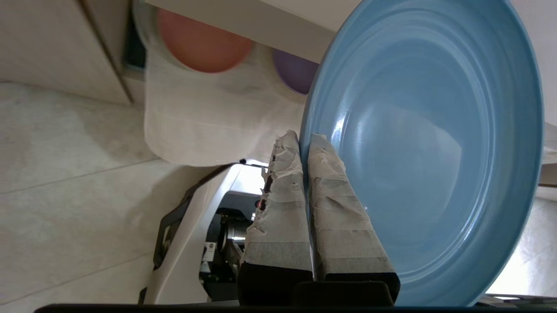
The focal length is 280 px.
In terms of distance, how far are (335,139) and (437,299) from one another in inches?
4.88

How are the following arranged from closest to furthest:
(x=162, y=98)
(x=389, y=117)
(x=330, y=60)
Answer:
(x=330, y=60), (x=389, y=117), (x=162, y=98)

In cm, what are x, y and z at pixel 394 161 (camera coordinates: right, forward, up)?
(7.1, 17.2, 0.0)

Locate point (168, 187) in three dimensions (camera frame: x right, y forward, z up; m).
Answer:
(-0.377, 0.965, -0.089)

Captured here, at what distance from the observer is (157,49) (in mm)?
531

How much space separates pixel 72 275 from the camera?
2.877 feet

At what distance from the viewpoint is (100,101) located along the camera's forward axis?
868mm

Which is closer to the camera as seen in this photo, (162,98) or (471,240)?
(471,240)

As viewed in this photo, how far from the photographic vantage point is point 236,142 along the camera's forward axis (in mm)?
698

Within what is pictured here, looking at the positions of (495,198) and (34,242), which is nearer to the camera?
(495,198)

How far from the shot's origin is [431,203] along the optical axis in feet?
0.605

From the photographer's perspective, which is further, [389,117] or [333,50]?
[389,117]

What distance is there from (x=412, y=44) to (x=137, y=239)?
101.0 centimetres

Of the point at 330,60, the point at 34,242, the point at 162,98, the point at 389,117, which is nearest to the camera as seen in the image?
the point at 330,60

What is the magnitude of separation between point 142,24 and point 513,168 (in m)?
0.590

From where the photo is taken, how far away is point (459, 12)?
16.1 centimetres

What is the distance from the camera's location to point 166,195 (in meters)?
0.964

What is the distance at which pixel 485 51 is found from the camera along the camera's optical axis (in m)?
0.174

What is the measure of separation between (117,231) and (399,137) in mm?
986

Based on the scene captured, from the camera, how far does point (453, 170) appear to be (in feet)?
0.620

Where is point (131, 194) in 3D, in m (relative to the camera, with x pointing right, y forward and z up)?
(-0.483, 0.923, -0.110)

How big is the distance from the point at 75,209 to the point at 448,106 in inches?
40.43

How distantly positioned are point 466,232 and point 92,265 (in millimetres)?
1048
